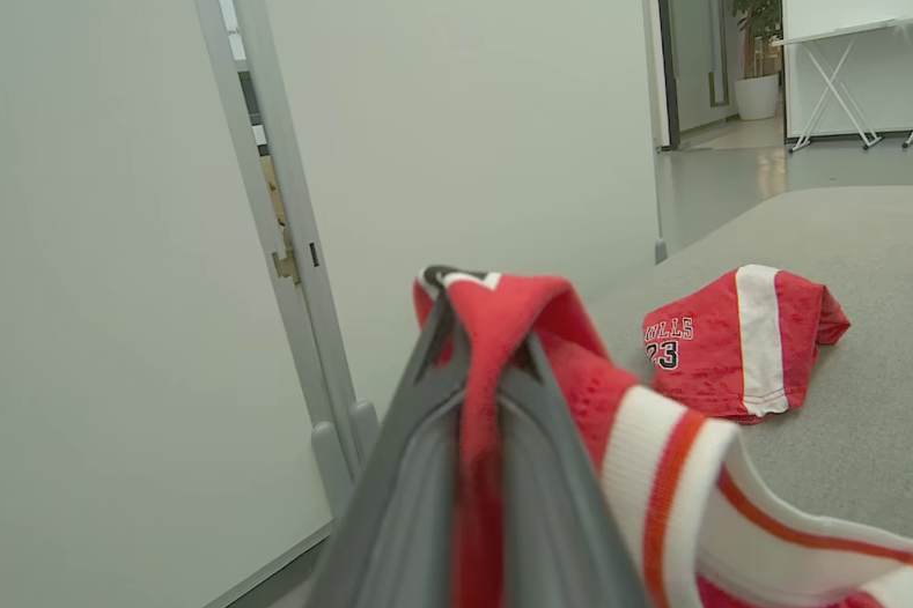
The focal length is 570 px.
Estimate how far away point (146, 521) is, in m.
0.67
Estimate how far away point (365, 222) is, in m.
0.85
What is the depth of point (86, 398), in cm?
62.2
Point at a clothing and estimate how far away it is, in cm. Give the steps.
Pixel: (734, 335)
Endpoints: (714, 281), (781, 411)
Apparent span = √((781 − 714)² + (411 − 281)²) = 146 px
Real span ≈ 12.5 cm
Distance = focal length × real span ÷ apparent span = 570 × 12.5 ÷ 146 = 48.8 cm
